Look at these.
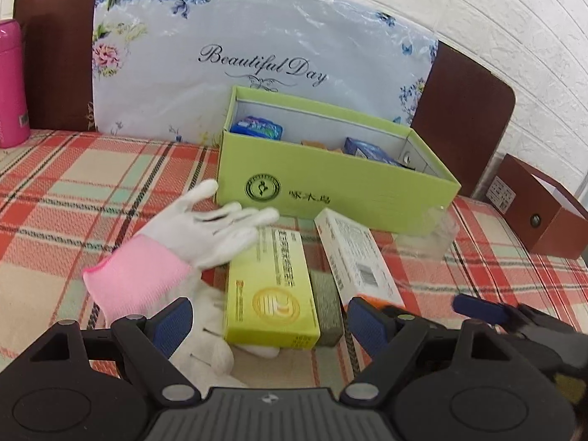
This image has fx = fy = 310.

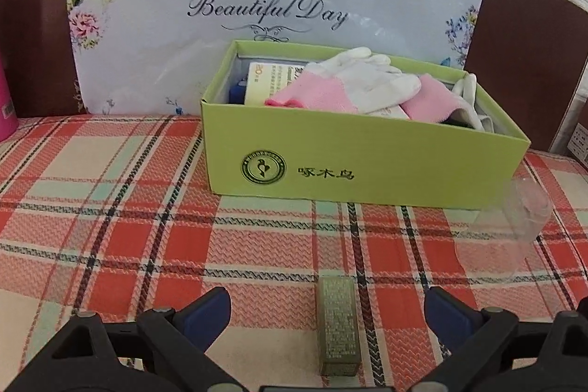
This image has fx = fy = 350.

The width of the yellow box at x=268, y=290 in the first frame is 7 centimeters.
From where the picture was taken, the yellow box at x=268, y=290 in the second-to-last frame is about 23 centimeters away.
